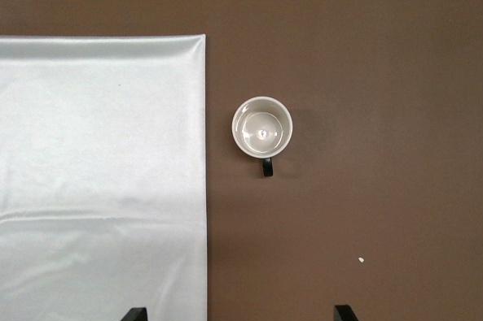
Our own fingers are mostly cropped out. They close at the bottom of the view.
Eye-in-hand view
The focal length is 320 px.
Centering the claw on the white mug means moving it 0.013 m right and 0.142 m up.
In the pointing direction, the distance still to close between the jaws and the white mug is 0.422 m.
